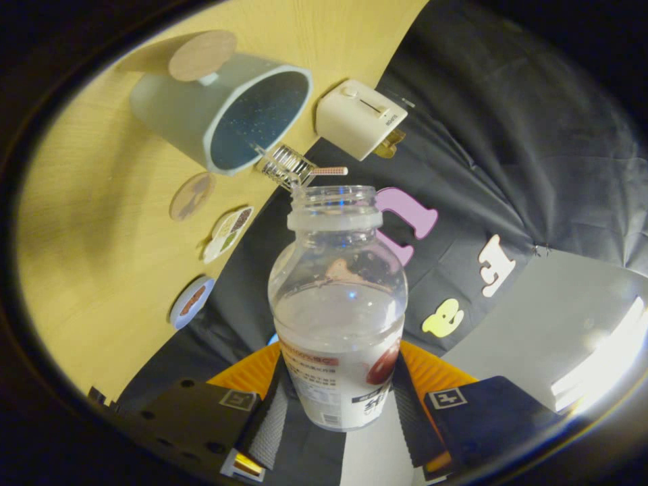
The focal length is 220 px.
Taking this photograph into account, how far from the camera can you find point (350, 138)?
16.64 inches

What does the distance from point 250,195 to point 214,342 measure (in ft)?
2.745

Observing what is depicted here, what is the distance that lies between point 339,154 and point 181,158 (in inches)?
26.96

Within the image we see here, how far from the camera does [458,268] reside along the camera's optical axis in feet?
3.000

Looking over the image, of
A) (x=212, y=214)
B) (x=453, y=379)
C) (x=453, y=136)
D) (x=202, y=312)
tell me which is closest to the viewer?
(x=453, y=379)

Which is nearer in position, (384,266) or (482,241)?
(384,266)

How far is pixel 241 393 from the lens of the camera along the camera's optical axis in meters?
0.063

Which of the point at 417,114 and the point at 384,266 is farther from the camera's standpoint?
the point at 417,114

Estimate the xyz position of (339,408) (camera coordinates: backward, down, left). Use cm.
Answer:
(-9.1, 10.7, -0.5)

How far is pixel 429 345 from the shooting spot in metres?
1.020

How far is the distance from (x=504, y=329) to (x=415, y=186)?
119.8 centimetres

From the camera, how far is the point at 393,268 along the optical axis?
92 mm

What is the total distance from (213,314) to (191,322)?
14.4 cm

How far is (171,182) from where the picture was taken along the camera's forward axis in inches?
7.75

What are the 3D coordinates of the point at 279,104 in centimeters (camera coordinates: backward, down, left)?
(-11.5, -10.2, 3.1)

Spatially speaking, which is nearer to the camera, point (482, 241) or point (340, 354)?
point (340, 354)

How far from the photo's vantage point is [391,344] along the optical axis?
3.44 inches

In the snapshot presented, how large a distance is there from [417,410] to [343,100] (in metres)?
0.475

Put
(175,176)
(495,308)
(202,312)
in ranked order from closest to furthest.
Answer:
(175,176) → (202,312) → (495,308)

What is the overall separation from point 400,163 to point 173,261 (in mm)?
837

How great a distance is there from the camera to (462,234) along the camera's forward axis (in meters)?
0.877

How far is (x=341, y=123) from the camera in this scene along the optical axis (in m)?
0.375

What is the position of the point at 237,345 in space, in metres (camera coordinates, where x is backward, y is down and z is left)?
(-0.862, 0.532, 0.413)
